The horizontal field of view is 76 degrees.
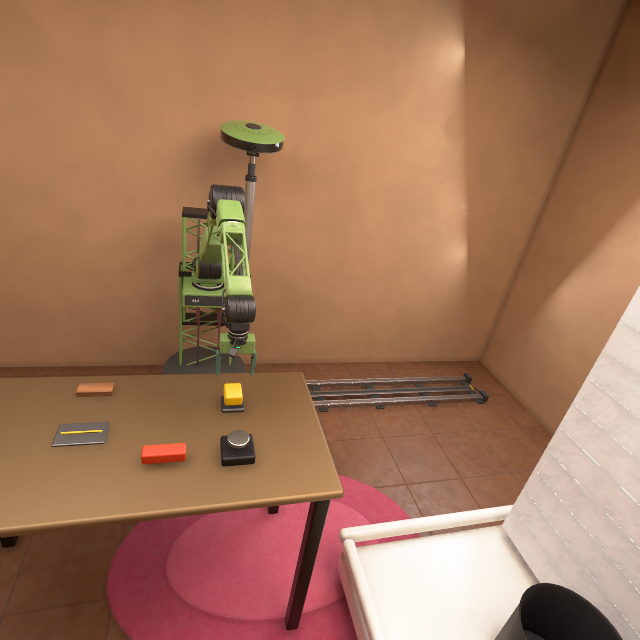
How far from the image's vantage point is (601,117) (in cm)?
259.2

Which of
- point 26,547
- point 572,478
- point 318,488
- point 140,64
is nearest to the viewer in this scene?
point 318,488

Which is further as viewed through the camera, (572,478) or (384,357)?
(384,357)

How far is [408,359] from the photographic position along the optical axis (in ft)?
11.32

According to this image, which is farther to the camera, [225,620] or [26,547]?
[26,547]

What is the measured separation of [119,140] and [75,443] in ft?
5.46

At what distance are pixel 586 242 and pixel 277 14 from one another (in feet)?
7.51

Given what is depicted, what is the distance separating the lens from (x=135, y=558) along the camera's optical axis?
1727mm

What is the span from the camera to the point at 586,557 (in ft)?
4.88

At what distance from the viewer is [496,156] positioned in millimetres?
2736

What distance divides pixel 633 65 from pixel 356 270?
2.01m

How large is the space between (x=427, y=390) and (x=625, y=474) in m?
1.75

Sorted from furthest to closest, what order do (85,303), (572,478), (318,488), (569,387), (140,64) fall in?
1. (569,387)
2. (85,303)
3. (140,64)
4. (572,478)
5. (318,488)

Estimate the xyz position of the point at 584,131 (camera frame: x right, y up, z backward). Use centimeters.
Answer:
(174.1, 124.1, -270.5)

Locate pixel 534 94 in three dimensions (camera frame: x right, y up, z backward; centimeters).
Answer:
(135.2, 142.2, -259.0)

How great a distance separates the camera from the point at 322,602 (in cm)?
168.6

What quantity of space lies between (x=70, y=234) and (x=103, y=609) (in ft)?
6.11

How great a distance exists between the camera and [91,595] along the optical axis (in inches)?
62.59

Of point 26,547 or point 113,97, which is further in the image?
point 113,97

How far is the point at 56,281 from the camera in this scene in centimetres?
244.3

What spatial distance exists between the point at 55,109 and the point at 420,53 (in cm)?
195.1

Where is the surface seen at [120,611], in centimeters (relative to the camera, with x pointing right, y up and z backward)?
(-75.4, -110.1, -155.2)

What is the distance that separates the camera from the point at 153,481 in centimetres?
113.4
